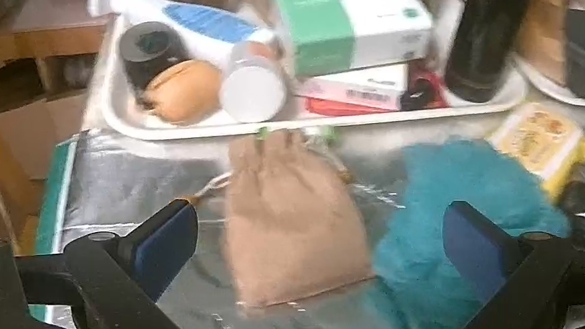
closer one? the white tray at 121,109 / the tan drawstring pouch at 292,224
the tan drawstring pouch

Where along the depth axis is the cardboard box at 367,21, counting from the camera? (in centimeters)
43.6 cm

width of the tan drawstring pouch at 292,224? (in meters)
0.093 m

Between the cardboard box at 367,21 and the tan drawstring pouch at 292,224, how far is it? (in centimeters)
19.3 cm

